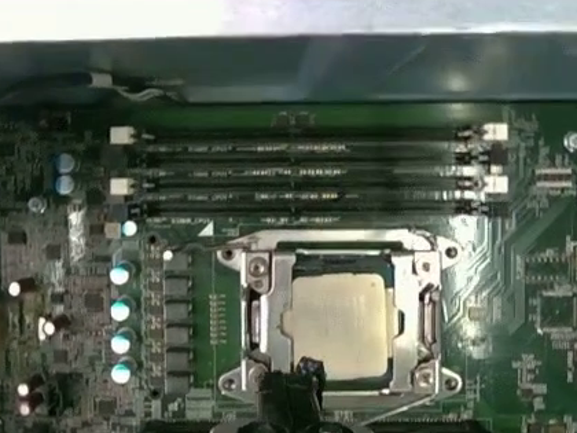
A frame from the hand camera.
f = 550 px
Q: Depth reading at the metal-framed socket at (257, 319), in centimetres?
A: ~23.0cm.
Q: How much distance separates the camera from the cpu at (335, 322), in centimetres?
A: ~22.9cm.
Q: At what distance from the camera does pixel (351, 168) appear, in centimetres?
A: ~23.2cm.
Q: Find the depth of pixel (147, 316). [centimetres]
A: ~23.4cm.
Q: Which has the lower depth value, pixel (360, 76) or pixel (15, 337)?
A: Pixel (360, 76).
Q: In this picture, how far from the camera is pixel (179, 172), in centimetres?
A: ~22.8cm.
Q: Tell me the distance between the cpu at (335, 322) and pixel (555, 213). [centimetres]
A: ~10.5cm.
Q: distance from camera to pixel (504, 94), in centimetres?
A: ~22.2cm.
